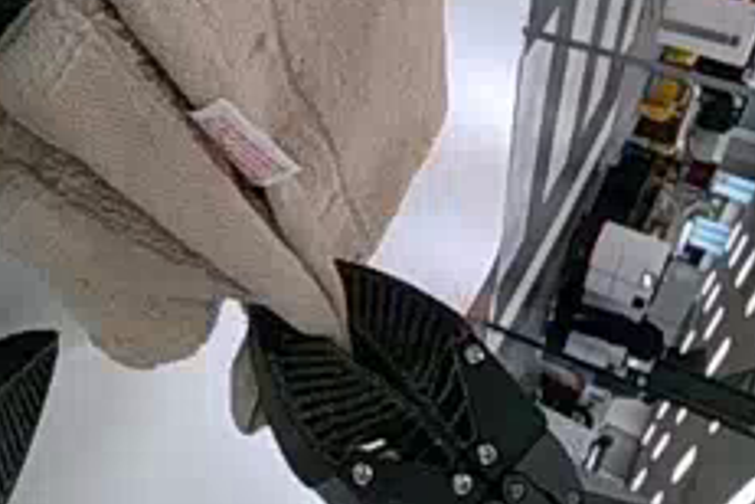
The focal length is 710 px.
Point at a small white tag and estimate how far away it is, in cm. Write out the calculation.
Location: (250, 148)
Endpoints: (205, 110), (282, 180)
Size in the image = sqrt((282 - 205)^2 + (180 - 110)^2) = 104 px
Real size ≈ 2.4 cm
Distance = focal length * real size / size in the image = 710 * 2.4 / 104 = 16.4 cm
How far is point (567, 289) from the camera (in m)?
7.963
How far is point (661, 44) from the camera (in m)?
7.363
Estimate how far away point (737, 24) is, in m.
6.595
